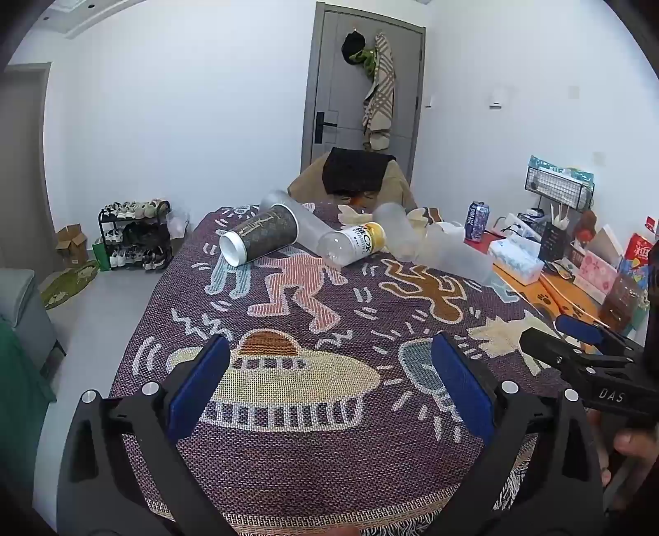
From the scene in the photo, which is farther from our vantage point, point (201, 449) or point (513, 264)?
point (513, 264)

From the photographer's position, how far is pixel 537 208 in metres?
0.770

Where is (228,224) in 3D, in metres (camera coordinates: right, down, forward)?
(-0.234, -0.092, 0.552)

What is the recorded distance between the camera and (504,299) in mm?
399

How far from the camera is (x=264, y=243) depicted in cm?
43.5

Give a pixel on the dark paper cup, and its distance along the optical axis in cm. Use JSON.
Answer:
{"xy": [259, 237], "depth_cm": 42.6}

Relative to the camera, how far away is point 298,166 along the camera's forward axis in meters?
1.764

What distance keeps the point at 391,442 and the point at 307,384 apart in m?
0.103

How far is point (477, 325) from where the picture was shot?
335mm

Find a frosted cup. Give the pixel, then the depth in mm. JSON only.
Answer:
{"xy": [310, 229], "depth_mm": 490}

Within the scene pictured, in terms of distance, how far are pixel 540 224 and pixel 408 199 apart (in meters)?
0.570

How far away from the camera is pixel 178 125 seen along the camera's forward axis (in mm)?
1395

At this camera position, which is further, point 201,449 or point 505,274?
point 505,274

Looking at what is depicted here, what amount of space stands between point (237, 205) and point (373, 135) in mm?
1129

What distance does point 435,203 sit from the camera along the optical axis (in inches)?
65.23

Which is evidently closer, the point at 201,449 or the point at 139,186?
the point at 201,449

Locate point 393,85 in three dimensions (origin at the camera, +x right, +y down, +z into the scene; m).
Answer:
(0.472, -1.305, 1.477)

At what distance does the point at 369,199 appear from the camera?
3.646 feet

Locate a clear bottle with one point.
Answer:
(354, 245)

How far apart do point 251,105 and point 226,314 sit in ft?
5.561
